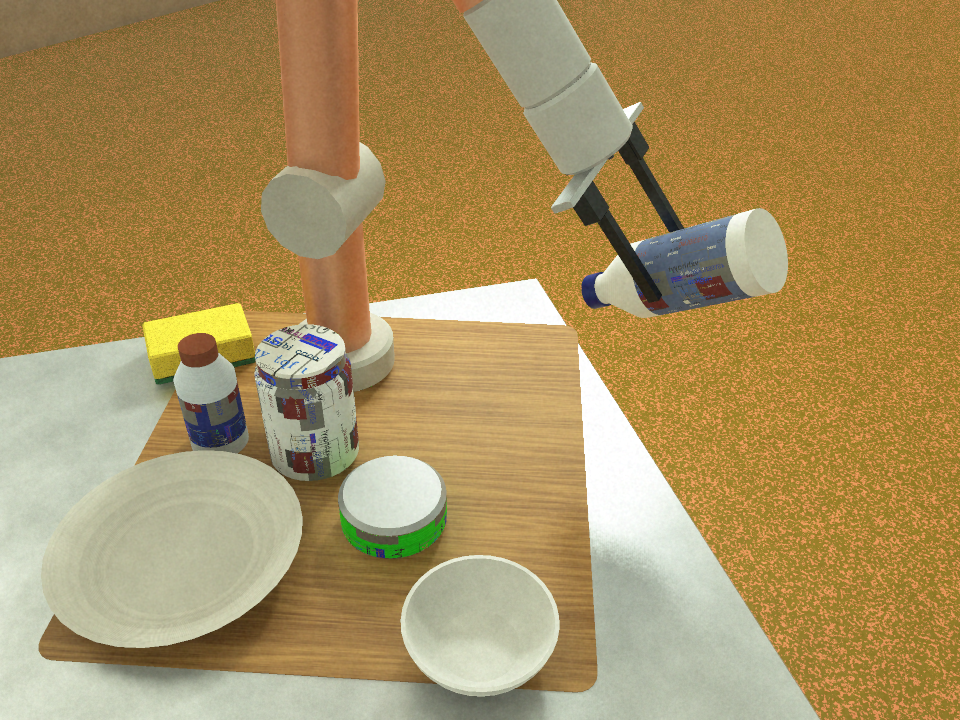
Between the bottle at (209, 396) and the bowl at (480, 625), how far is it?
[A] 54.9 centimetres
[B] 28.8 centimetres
B
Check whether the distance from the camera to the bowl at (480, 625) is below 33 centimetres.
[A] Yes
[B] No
B
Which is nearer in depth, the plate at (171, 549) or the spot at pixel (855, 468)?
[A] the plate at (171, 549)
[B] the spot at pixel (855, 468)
A
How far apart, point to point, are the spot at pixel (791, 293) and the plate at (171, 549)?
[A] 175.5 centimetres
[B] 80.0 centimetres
A
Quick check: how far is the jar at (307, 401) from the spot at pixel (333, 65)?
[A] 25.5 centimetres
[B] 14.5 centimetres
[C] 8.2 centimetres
A
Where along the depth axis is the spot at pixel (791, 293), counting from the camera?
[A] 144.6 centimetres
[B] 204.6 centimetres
B
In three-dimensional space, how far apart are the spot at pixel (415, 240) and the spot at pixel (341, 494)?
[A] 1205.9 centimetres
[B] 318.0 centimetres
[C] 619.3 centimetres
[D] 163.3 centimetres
D
